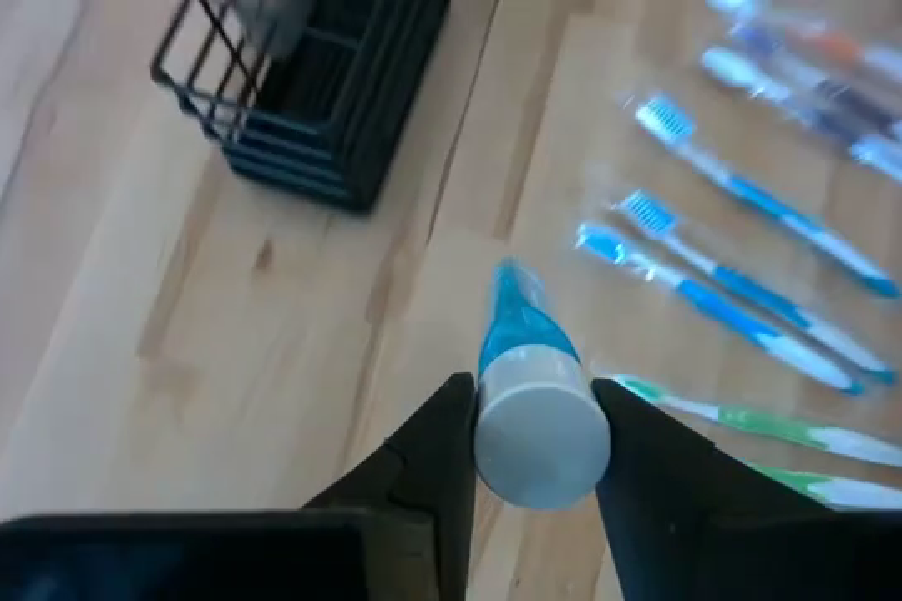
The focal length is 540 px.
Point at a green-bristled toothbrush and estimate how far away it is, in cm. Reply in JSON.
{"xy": [832, 439], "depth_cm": 32.1}
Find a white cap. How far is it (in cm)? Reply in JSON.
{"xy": [542, 433], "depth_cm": 8.9}
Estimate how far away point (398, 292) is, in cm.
31.5
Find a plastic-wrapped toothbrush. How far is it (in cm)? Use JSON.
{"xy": [602, 241], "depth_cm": 33.1}
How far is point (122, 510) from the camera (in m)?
0.280
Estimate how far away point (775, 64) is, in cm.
37.4
